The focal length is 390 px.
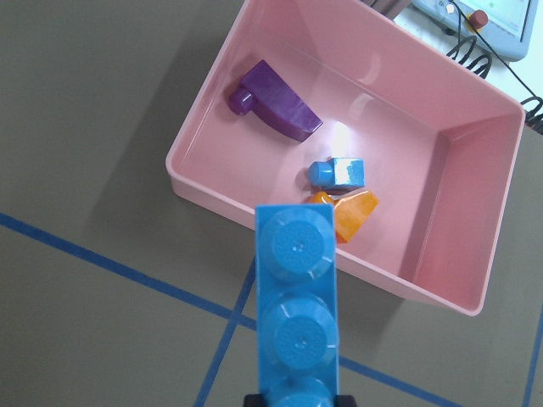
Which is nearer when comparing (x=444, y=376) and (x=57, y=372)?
(x=57, y=372)

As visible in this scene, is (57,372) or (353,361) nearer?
(57,372)

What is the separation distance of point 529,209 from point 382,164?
0.242m

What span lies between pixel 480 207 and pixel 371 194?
118 mm

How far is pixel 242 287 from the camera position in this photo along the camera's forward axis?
41.1cm

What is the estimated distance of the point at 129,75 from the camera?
0.411 metres

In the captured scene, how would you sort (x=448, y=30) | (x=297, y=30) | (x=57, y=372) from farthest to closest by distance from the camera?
1. (x=448, y=30)
2. (x=297, y=30)
3. (x=57, y=372)

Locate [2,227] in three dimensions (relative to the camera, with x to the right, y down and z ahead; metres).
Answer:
(-0.242, 0.020, 0.353)

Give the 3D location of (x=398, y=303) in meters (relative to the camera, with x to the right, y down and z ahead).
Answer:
(0.149, 0.116, 0.464)

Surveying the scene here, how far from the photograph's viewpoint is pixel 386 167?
19.24 inches

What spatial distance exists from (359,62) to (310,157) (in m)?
0.126

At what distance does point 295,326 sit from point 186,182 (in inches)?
8.32

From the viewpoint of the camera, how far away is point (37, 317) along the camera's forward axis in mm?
350

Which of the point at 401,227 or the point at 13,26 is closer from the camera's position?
the point at 13,26

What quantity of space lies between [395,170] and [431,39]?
0.341m

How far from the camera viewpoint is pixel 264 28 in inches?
18.25

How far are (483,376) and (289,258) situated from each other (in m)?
0.476

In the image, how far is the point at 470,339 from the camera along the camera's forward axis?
1.600ft

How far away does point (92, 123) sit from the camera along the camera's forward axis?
392 millimetres

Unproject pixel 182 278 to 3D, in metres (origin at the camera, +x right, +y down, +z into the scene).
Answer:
(-0.089, 0.073, 0.394)

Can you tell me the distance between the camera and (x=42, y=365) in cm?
34.6

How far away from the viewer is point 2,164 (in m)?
0.361

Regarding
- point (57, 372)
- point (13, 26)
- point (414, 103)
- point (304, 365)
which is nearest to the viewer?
point (304, 365)
